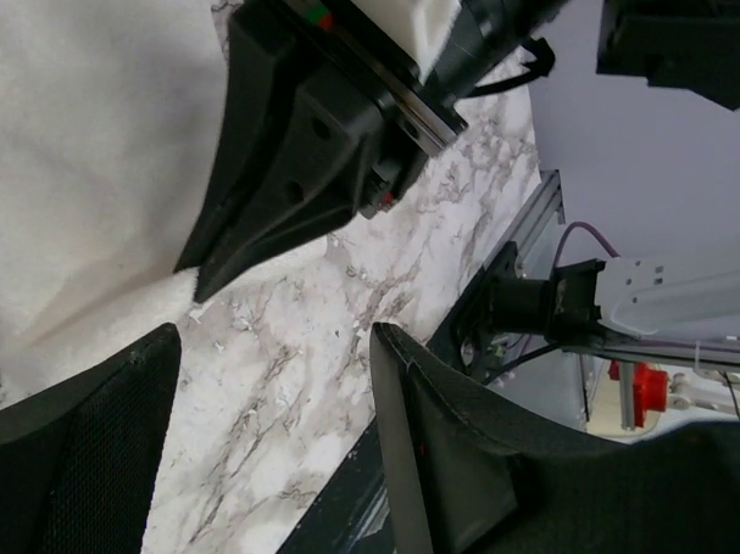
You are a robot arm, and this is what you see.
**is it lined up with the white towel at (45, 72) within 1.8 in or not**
No.

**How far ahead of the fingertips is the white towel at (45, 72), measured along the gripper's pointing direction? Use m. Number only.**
0.116

